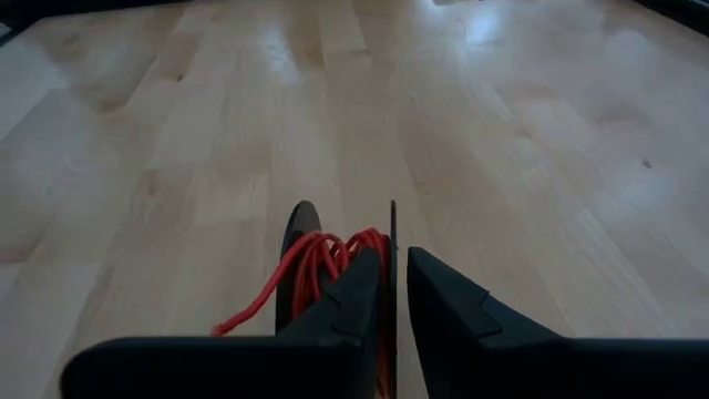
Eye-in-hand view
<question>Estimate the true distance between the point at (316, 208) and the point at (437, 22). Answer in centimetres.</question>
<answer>28.6 centimetres.</answer>
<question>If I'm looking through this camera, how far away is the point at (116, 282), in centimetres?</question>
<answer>17.9 centimetres.</answer>
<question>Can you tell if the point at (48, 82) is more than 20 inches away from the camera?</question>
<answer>Nope.</answer>
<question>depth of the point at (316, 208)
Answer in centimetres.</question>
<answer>20.6 centimetres.</answer>
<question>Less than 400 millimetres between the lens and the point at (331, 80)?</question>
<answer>Yep.</answer>
